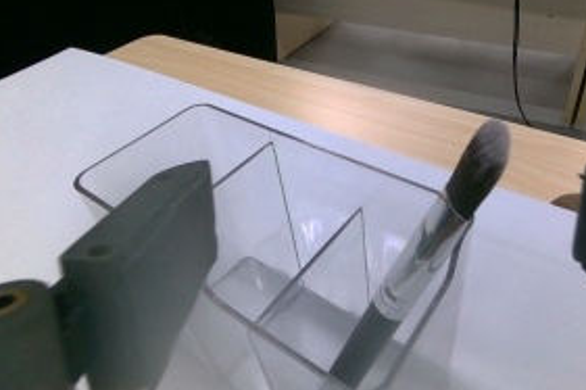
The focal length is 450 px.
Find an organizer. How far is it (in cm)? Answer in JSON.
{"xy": [226, 178], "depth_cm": 16.4}
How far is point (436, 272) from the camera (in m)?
0.137
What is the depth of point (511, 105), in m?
1.524
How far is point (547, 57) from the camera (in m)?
1.565
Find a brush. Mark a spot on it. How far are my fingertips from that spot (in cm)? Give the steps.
Where the fingertips would meet: pixel (389, 181), depth ≈ 11.2 cm
Brush: pixel (434, 228), depth ≈ 12.9 cm
Ahead = object depth - fingertip depth = 12.9 - 11.2 = 1.7 cm
Right of the fingertips ≈ 1.4 cm
Down from the fingertips ≈ 1.4 cm
Distance = √(ahead² + right² + down²) = √(1.7² + 1.4² + 1.4²) = 2.6 cm
